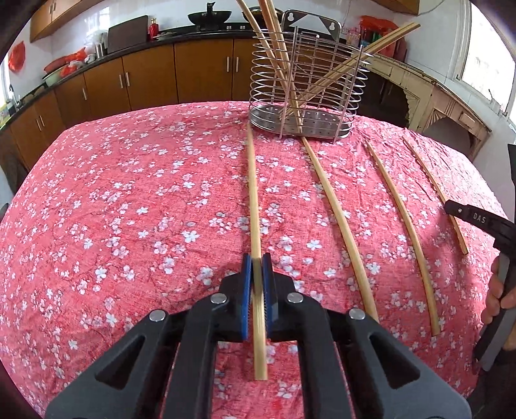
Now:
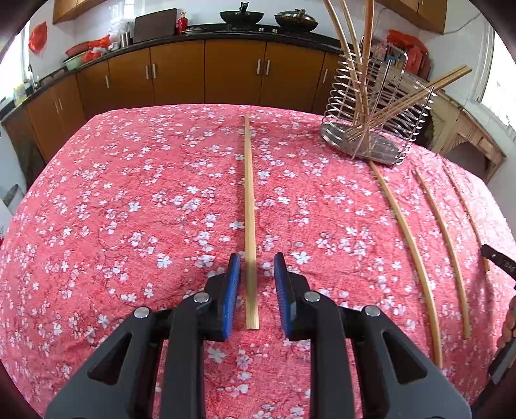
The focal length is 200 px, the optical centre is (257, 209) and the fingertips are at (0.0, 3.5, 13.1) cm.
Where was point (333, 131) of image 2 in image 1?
[260, 113]
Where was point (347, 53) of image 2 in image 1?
[258, 34]
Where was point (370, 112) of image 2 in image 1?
[297, 87]
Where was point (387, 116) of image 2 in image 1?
[318, 88]
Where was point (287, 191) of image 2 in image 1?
[195, 177]
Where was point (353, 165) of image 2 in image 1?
[280, 144]
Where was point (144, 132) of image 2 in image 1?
[96, 141]
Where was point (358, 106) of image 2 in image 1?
[283, 83]
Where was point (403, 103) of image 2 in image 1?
[336, 73]
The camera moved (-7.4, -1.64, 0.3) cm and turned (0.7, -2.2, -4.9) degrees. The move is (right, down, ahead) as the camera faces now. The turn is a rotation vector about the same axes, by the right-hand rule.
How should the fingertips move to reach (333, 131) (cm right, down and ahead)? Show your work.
Same point in image 1: (260, 113)
Lens distortion: too large to triangulate
Depth by eye ≈ 22.5 cm
Right of the camera ≈ 9.7 cm
Down from the camera ≈ -9.9 cm
Offset = (right, down, depth) − fingertips = (9.7, -9.9, 22.5) − (0.0, 3.5, 13.1) = (9.7, -13.4, 9.4) cm
Would the fingertips close on that exact spot? no
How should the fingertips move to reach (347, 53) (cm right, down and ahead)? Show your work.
Same point in image 1: (258, 34)
Lens distortion: too large to triangulate
Depth by eye ≈ 14.8 cm
Right of the camera ≈ 9.7 cm
Down from the camera ≈ -16.7 cm
Offset = (right, down, depth) − fingertips = (9.7, -16.7, 14.8) − (0.0, 3.5, 13.1) = (9.7, -20.2, 1.7) cm
Would the fingertips close on that exact spot? no
